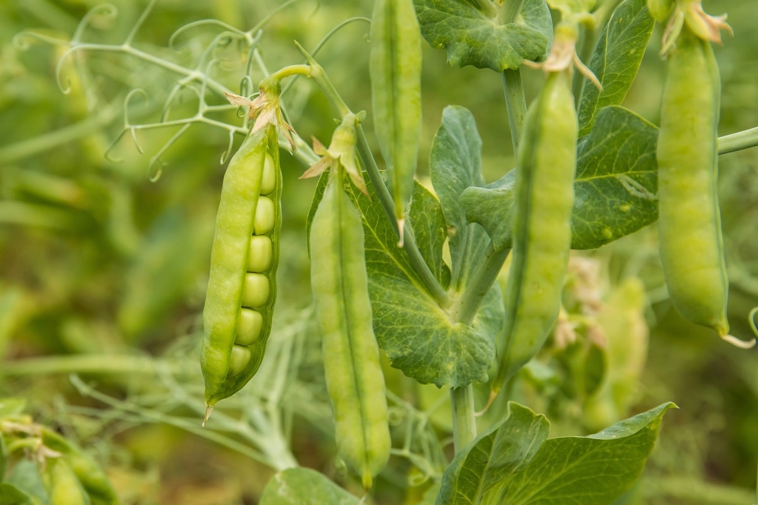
The real-world length of the pea pod with bumps @ 542,215 comes to approximately 3.1 inches.
